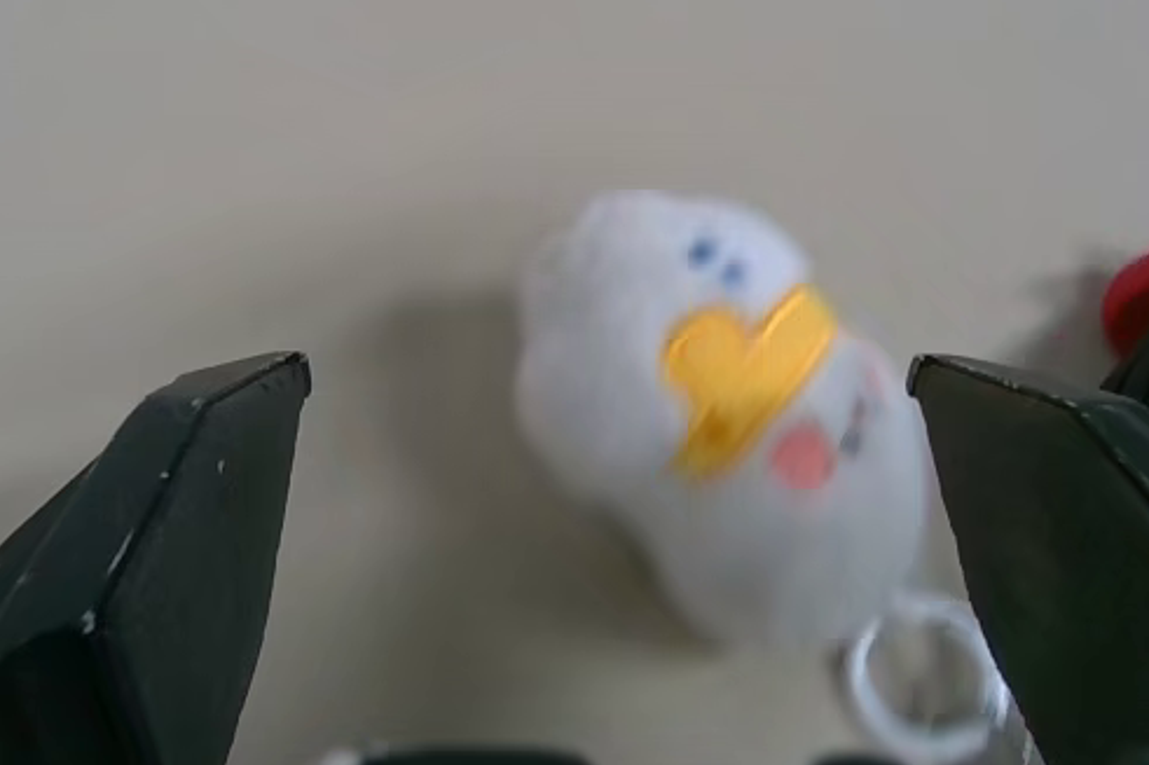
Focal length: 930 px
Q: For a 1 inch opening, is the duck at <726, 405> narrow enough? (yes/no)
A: no
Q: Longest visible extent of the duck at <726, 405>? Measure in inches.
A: around 3 inches
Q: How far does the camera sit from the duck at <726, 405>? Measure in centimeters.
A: around 12 centimeters
